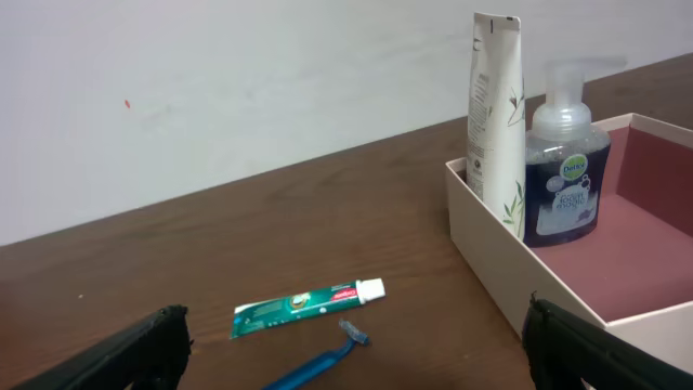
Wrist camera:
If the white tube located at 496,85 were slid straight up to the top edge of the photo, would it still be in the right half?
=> Yes.
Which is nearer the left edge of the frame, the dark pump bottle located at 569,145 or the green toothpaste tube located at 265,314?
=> The green toothpaste tube.
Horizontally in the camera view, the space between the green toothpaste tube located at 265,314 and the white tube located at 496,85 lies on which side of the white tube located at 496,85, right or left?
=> Left.
